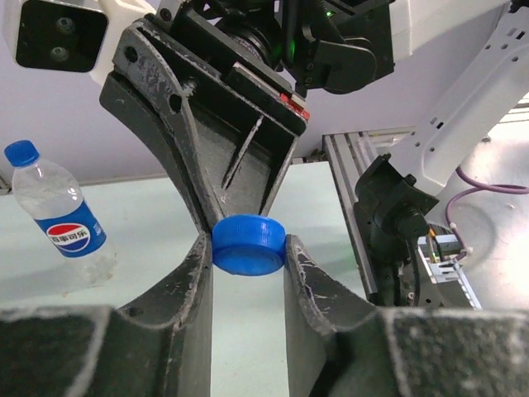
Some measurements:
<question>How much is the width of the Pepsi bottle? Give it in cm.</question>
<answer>~6.6 cm</answer>
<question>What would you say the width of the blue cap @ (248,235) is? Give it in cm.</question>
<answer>~2.6 cm</answer>
